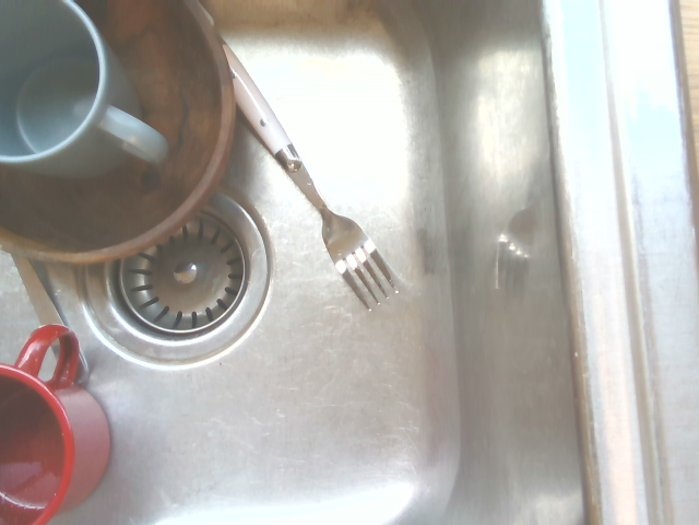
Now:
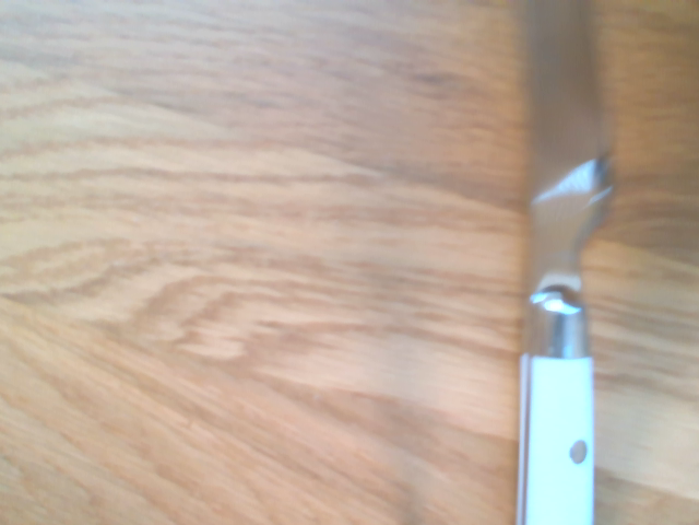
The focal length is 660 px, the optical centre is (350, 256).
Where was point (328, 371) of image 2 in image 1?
out of view
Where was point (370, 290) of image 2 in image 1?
out of view
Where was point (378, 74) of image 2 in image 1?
out of view
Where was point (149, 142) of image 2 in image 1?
out of view
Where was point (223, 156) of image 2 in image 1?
out of view
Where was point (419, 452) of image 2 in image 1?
out of view
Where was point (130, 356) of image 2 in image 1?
out of view
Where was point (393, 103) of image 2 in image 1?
out of view
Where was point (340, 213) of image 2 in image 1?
out of view
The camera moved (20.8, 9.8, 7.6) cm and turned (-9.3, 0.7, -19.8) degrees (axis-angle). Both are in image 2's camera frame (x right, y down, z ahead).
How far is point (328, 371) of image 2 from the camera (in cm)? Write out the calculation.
Match in image 1: out of view, so can't triangulate
Depth ~ 15.1 cm
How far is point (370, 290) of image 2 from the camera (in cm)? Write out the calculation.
Match in image 1: out of view, so can't triangulate
Depth ~ 15.0 cm
